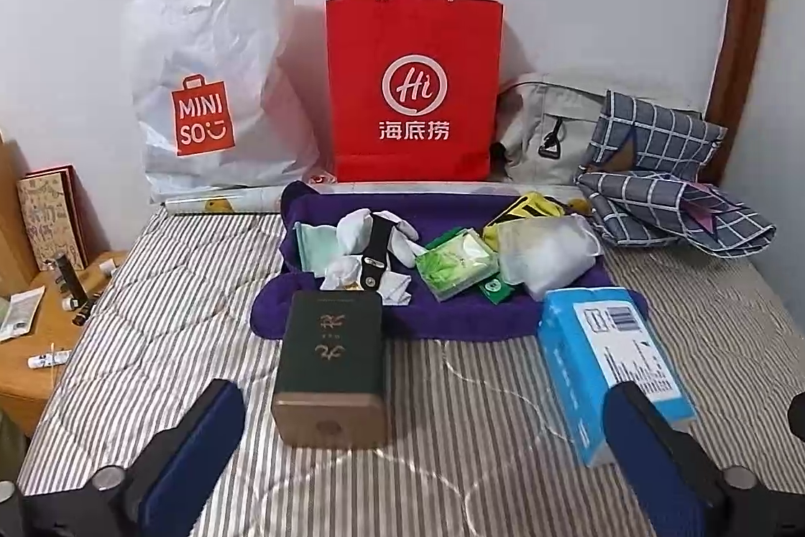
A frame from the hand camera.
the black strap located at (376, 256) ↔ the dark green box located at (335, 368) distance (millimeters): 172
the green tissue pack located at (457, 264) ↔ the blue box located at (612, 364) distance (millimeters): 195
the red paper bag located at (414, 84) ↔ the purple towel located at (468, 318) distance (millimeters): 324
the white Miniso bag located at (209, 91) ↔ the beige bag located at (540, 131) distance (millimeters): 462
